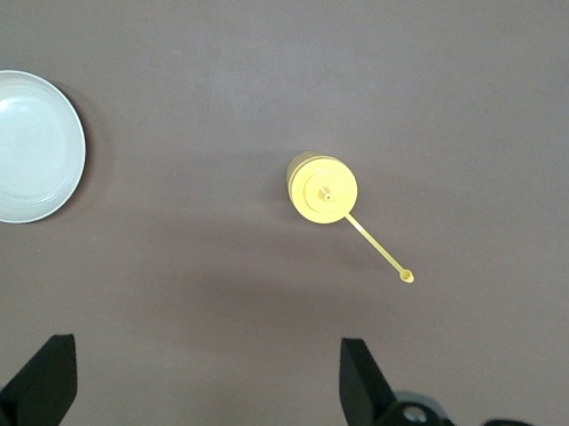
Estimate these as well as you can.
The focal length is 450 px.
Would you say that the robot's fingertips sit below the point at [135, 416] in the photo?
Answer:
no
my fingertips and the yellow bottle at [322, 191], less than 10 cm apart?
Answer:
no
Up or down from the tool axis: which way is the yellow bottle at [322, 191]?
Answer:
up
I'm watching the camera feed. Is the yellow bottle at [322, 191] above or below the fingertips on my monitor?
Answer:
above
